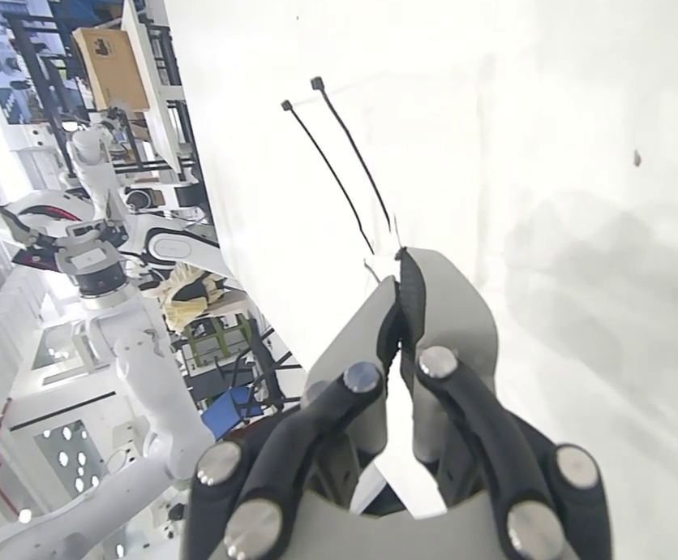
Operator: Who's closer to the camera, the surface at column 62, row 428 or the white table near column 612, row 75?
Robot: The white table near column 612, row 75
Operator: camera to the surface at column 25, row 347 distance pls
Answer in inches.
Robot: Approx. 195.3 inches
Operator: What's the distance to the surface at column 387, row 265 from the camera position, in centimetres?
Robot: Approx. 22.8 centimetres
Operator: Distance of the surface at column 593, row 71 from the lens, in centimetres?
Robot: Approx. 9.6 centimetres
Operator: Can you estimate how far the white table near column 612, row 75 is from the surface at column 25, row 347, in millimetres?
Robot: Approx. 6130 millimetres
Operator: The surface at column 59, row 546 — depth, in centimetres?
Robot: Approx. 65.6 centimetres
